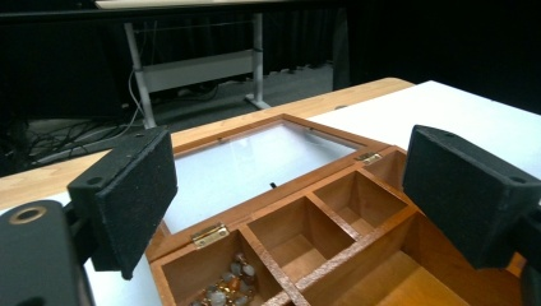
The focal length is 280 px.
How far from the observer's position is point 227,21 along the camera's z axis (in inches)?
81.70

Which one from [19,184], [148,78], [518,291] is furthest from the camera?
[148,78]

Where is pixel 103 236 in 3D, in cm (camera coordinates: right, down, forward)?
(-3.9, 2.0, 6.5)

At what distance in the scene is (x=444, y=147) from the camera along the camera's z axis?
71 mm

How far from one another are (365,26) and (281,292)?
150.2 centimetres

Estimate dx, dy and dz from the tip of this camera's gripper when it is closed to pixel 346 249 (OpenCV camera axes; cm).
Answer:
(4.7, 7.0, 8.1)

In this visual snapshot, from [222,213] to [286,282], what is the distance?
0.251 feet

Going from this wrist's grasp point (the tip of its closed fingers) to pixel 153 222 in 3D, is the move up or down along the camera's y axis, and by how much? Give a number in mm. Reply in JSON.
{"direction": "down", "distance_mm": 26}

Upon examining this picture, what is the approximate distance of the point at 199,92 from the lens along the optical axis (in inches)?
88.13

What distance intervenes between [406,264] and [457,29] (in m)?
1.279

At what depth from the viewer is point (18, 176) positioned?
0.359m

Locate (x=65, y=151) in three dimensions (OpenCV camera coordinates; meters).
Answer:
(-1.166, -0.014, 1.563)

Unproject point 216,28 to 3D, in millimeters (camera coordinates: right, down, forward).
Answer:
(-407, -936, 2066)

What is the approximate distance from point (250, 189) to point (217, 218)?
89mm

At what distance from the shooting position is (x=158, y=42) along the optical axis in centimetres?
190.2

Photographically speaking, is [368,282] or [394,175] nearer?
[368,282]

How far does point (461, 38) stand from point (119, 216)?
1.439m

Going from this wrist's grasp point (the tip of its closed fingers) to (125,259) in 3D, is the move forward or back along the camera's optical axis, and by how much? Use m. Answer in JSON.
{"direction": "back", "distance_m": 0.037}

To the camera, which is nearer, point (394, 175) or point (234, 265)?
point (234, 265)

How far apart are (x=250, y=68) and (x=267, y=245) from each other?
183.2 centimetres

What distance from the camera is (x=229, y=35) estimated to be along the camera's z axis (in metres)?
2.147

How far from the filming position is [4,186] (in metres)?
0.341

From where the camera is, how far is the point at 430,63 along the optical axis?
1281 mm

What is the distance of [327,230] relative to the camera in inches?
8.70

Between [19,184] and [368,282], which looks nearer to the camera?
[368,282]

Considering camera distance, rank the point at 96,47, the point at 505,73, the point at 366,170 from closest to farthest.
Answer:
the point at 366,170
the point at 505,73
the point at 96,47

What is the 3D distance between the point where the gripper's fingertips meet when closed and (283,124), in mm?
318
